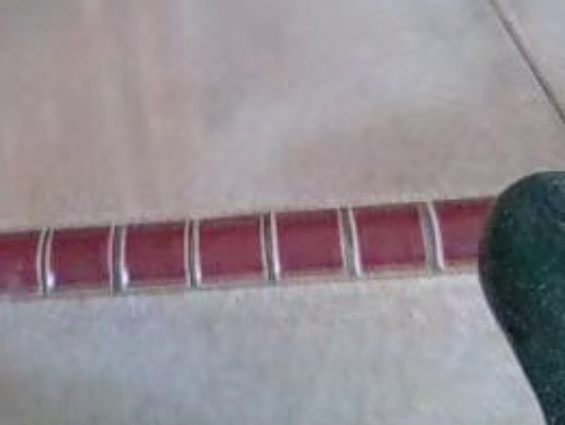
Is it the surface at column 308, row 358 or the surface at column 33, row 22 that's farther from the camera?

surface at column 33, row 22

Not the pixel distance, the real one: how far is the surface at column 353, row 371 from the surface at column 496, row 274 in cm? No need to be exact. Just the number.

14

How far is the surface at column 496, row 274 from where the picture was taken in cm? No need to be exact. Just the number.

10

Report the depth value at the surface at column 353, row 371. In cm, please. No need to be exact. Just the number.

24

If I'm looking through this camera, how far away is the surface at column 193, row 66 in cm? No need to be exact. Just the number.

30

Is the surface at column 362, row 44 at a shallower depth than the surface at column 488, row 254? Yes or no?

No

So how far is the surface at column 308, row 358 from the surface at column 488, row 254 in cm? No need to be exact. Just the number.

14

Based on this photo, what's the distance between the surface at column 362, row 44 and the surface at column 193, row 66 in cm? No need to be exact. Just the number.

6

